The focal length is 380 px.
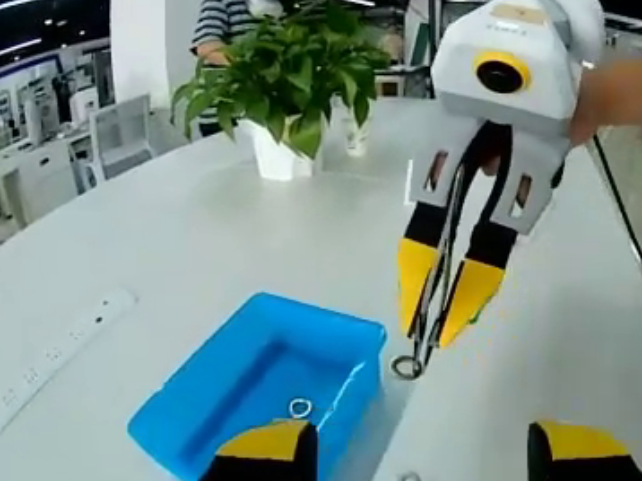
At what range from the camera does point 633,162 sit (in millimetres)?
3310

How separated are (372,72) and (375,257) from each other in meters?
0.340

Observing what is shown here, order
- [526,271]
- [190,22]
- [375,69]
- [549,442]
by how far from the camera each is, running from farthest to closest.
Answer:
1. [190,22]
2. [375,69]
3. [526,271]
4. [549,442]

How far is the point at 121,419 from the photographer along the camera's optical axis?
0.271 m

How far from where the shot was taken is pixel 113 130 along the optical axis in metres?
2.204

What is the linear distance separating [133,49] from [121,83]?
1.284 ft

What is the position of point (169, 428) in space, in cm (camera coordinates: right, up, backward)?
(-11.7, -12.8, -23.4)

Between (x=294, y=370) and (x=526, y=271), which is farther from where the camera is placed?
(x=526, y=271)

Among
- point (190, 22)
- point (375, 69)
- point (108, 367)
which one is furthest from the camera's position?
point (190, 22)

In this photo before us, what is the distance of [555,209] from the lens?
52.9 cm

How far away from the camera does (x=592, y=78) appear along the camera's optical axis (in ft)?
0.635

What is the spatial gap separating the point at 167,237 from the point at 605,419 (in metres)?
0.599

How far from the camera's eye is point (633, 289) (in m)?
0.323

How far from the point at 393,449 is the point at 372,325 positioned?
9.1 centimetres

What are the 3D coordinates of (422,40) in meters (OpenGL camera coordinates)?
(0.467, 1.044, -1.719)

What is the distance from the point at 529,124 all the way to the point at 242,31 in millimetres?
1517

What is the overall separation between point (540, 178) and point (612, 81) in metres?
0.124

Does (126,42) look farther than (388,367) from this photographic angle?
Yes

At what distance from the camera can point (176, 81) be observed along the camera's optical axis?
2808mm

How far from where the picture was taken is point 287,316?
31.3 cm

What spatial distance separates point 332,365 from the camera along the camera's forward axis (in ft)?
0.998

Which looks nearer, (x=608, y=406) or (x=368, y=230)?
(x=608, y=406)

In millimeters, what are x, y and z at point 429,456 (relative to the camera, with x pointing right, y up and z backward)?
(65, -146, -217)
